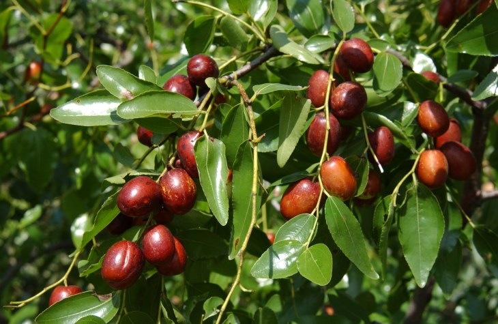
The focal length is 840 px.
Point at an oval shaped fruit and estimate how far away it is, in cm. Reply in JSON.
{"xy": [123, 264], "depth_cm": 43.1}
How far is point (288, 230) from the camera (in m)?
0.442
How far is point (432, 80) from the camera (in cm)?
51.1
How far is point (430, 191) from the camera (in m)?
0.478
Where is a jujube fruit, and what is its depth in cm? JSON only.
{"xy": [178, 191], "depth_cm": 43.6}
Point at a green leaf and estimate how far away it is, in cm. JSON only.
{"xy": [421, 231], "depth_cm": 47.2}
